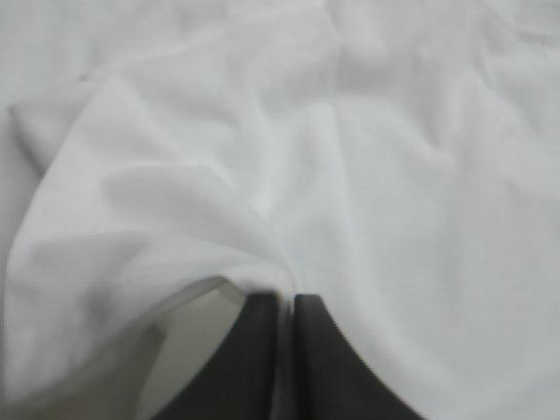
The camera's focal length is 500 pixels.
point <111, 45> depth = 21 cm
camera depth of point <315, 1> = 25 cm
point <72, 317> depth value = 17 cm
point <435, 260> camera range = 22 cm
